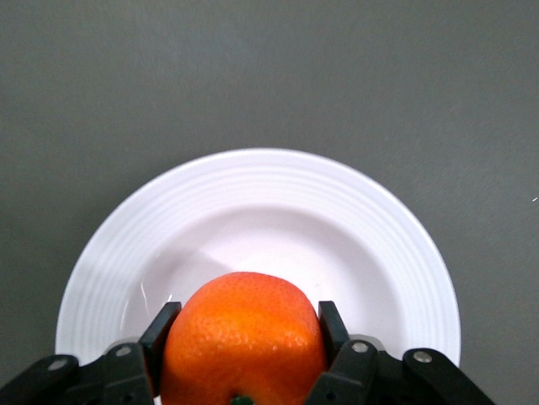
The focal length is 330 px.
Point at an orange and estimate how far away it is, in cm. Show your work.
Location: (244, 337)
Endpoints: (168, 338), (322, 338)
Apparent size = 322 - 168 = 154 px
Real size ≈ 5.8 cm
Depth = focal length × real size / apparent size = 330 × 5.8 / 154 = 12.4 cm
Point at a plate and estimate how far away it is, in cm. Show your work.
Location: (298, 217)
Endpoints: (81, 255), (441, 256)
Apparent size = √((441 - 81)² + (256 - 255)²) = 360 px
Real size ≈ 19.3 cm
Depth = focal length × real size / apparent size = 330 × 19.3 / 360 = 17.7 cm
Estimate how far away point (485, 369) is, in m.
0.218
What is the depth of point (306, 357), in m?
0.116
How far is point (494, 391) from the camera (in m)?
0.219
